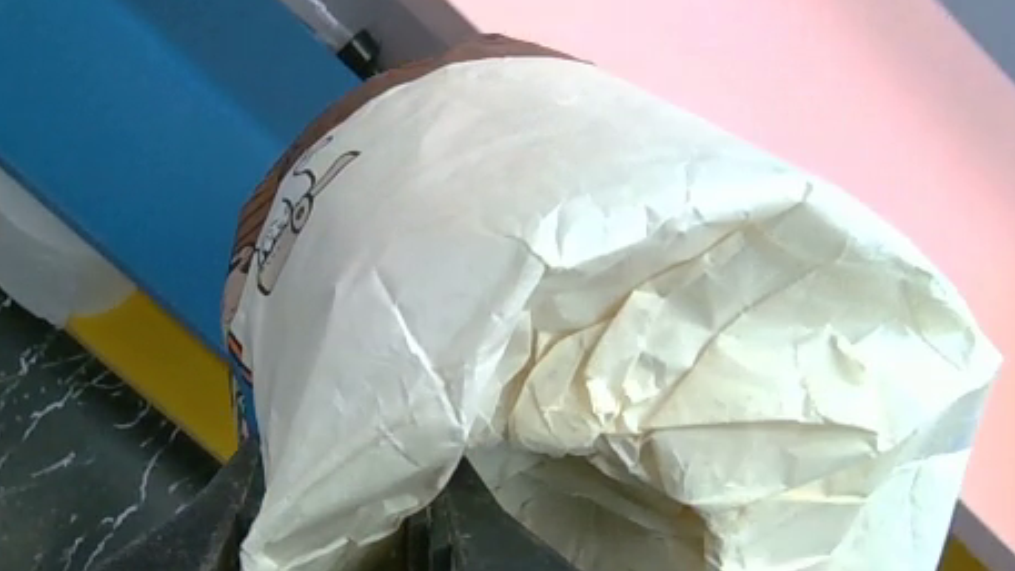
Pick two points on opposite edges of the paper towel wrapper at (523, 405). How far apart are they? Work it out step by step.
Physical size ~ 8.4 cm
Edges: (243, 563), (869, 213)
Size in the image = sqrt((869 - 243)**2 + (563 - 213)**2) = 717 px
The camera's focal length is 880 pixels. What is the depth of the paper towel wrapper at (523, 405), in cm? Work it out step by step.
Distance from the camera = focal length * physical size / size in the image = 880 * 8.4 / 717 = 10.3 cm
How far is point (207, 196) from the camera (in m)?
0.475
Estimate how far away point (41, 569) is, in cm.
51.3
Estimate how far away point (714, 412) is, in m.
0.109
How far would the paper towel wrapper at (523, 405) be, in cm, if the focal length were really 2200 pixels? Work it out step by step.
Distance from the camera = focal length * physical size / size in the image = 2200 * 8.4 / 717 = 25.8 cm
